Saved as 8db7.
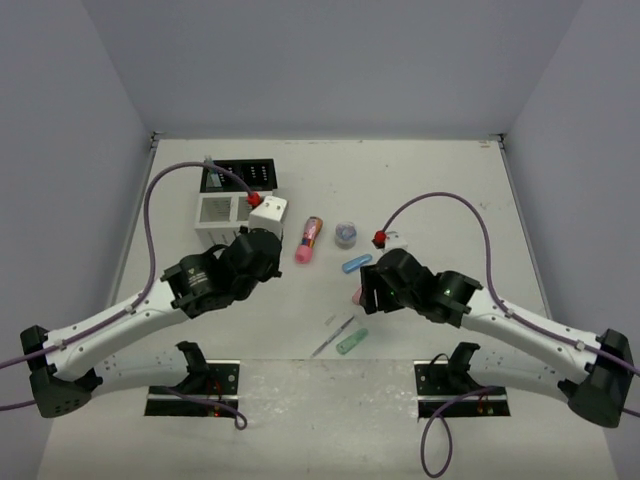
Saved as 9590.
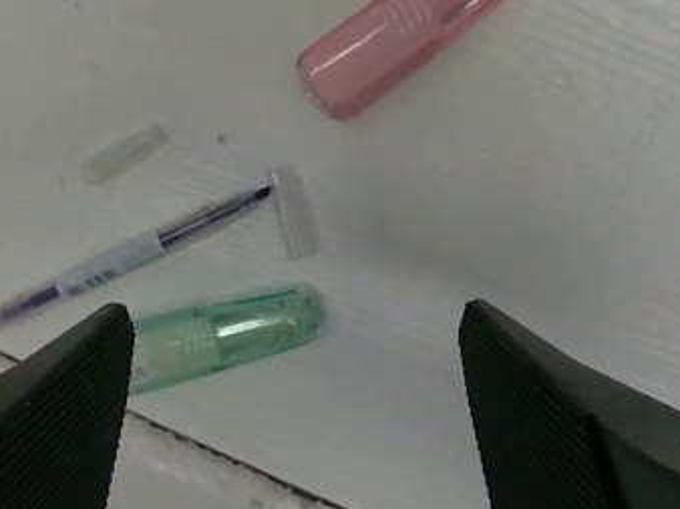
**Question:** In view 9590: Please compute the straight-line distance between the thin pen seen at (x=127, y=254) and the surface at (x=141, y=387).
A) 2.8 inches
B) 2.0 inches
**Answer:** B) 2.0 inches

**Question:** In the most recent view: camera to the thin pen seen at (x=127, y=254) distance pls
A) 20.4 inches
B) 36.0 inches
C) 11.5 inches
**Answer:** C) 11.5 inches

